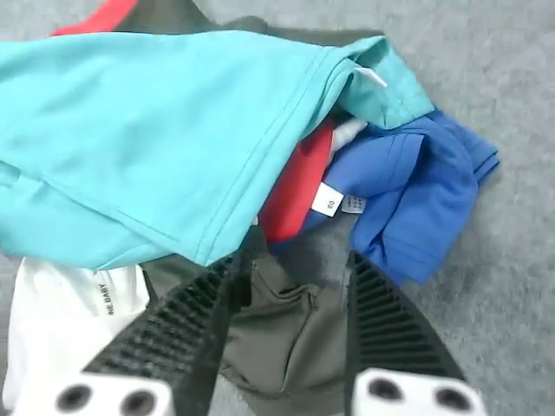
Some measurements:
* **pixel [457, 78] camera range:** 297 millimetres
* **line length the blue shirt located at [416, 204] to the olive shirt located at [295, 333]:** 109 millimetres
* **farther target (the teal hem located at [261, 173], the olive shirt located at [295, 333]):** the olive shirt
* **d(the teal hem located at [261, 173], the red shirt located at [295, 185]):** 37 millimetres
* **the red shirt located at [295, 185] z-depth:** 234 millimetres
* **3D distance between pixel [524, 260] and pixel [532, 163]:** 70 millimetres
